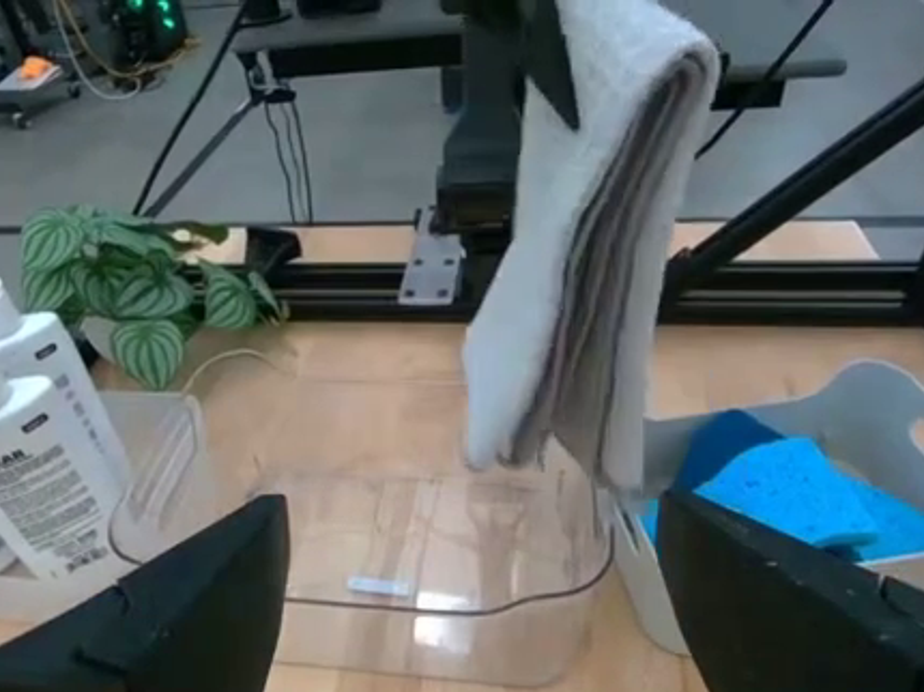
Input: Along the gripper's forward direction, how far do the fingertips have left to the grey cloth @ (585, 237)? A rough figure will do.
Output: 151 mm
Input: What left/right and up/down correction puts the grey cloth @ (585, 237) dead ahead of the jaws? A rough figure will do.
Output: 52 mm right / 24 mm up
